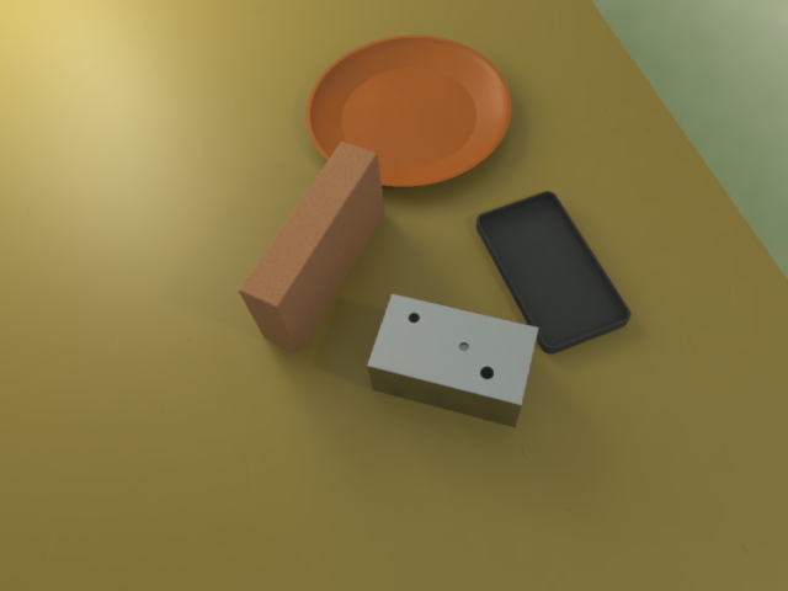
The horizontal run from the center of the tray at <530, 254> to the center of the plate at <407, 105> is 7.9 inches.
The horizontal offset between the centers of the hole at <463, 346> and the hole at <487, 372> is 0.9 inches.
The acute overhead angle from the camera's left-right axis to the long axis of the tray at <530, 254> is 69°.
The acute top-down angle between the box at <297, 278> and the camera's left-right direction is 63°.
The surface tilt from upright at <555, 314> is 90°.
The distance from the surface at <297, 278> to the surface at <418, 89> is 10.5 inches.
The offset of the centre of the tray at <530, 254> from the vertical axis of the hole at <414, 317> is 4.7 inches.
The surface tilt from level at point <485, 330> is 0°.
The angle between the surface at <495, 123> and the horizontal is 27°.
